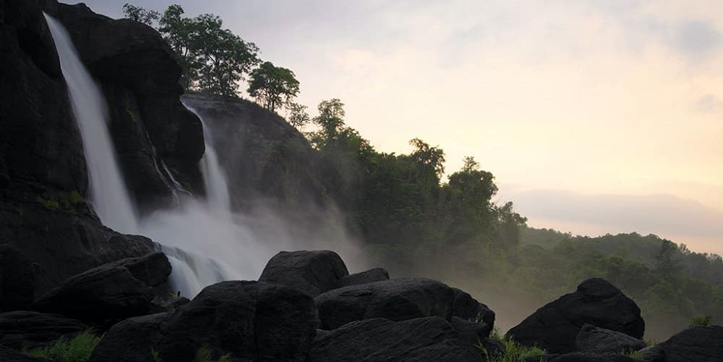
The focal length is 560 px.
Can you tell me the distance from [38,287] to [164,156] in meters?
18.4

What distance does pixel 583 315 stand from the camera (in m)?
17.5

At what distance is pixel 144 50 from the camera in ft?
99.2

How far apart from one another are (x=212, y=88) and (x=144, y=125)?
98.3 feet

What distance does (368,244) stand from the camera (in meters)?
61.7

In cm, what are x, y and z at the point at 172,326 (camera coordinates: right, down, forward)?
(-315, 243, 934)

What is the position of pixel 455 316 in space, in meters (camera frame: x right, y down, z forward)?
(2.53, 3.67, 15.16)

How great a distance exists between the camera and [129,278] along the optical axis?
484 inches

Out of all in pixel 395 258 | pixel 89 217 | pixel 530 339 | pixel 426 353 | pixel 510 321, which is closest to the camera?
pixel 426 353

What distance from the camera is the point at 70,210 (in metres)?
20.7

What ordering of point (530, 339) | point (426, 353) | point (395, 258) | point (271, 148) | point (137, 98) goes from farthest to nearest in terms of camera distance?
point (395, 258) → point (271, 148) → point (137, 98) → point (530, 339) → point (426, 353)

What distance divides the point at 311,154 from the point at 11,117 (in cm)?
3796

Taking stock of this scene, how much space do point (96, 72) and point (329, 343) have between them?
2517 cm

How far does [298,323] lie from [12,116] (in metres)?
15.4

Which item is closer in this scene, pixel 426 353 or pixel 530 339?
pixel 426 353

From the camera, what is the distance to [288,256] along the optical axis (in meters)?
17.7

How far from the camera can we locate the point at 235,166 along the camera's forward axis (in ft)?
158

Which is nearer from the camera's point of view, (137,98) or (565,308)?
(565,308)

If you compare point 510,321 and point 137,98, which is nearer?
point 137,98

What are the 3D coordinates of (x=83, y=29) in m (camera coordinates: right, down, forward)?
(-14.62, -7.97, 29.47)

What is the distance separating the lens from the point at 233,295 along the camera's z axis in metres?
9.66

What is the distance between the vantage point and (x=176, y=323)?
9328mm

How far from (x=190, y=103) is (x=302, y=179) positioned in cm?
1223
